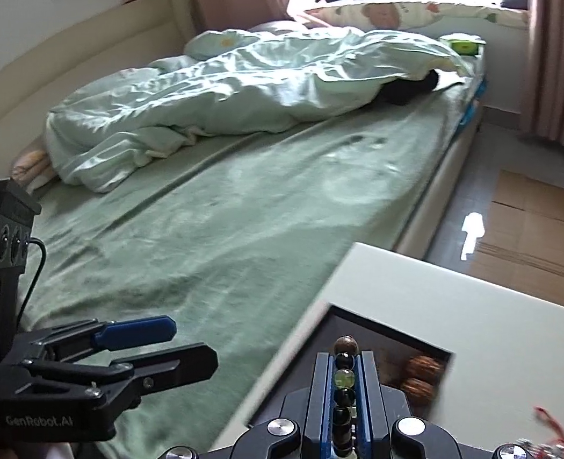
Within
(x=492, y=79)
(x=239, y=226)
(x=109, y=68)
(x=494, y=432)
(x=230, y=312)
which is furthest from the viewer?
(x=109, y=68)

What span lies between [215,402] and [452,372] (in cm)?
21.1

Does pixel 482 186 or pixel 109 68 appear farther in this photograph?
pixel 109 68

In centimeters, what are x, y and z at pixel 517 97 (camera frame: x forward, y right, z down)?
(121.9, 108.0, -69.6)

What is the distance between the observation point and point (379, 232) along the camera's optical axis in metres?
0.44

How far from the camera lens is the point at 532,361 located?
0.675 ft

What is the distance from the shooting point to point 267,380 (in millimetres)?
273

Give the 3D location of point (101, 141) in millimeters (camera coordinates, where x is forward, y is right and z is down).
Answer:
(903, -571, -287)

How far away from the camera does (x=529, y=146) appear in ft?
3.89

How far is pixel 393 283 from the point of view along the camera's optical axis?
313 millimetres

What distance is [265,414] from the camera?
0.660ft

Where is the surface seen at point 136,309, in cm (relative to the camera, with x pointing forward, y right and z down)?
(39.2, -19.2, 9.5)

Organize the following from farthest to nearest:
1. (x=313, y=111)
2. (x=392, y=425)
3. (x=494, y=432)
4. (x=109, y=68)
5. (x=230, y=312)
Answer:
(x=109, y=68)
(x=313, y=111)
(x=230, y=312)
(x=494, y=432)
(x=392, y=425)

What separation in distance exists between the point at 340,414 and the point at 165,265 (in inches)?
14.97

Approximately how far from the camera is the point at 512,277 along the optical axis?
0.74m

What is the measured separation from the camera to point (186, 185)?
0.60 m

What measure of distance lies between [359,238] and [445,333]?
17.3 cm

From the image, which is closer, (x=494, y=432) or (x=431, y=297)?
(x=494, y=432)

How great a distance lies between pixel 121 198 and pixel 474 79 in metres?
1.09

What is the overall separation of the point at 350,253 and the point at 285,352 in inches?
5.26

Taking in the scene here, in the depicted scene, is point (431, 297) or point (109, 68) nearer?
point (431, 297)

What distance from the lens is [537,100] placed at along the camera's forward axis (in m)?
1.07

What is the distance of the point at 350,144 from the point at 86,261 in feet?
1.68
